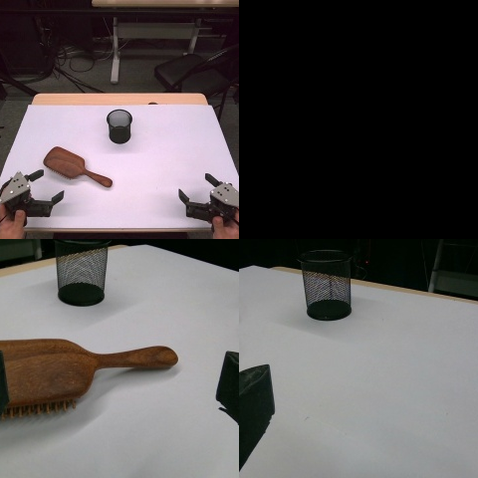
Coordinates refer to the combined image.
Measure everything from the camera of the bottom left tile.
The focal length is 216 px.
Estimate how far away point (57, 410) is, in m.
0.196
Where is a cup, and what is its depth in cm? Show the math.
Pixel: (81, 270)
Edge pixels: (57, 272), (104, 272)
Span in the image = 104 - 57 = 47 px
Real span ≈ 7.6 cm
Distance = focal length × real span / span in the image = 216 × 7.6 / 47 = 34.9 cm
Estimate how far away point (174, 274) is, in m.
0.503
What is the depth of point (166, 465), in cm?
17.1
